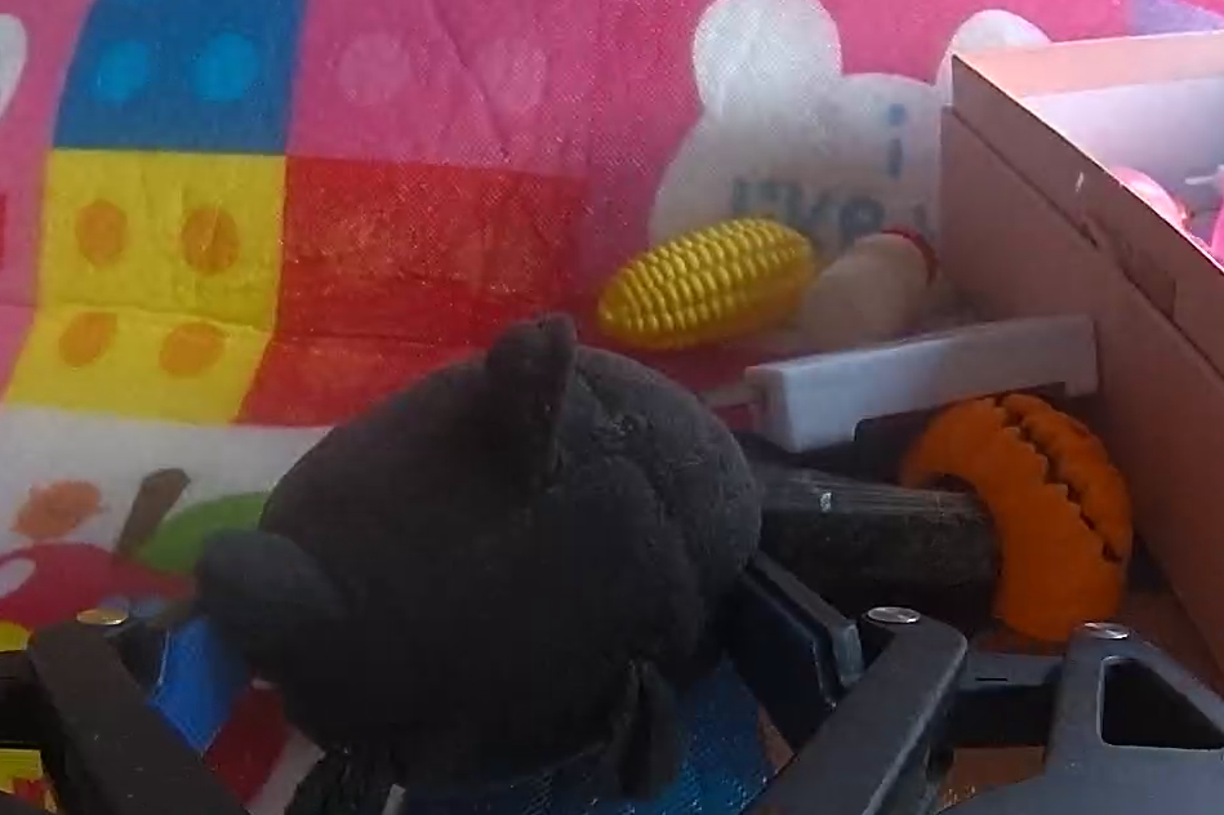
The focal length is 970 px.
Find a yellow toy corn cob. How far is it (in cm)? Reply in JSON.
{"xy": [704, 272], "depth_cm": 25.9}
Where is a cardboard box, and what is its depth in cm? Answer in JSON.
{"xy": [1175, 311], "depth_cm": 15.3}
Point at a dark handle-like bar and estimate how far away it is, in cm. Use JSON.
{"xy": [866, 530], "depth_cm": 16.9}
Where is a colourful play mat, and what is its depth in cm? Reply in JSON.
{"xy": [466, 27], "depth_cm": 29.4}
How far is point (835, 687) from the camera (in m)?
0.10
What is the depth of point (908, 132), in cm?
28.0
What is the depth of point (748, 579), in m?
0.13
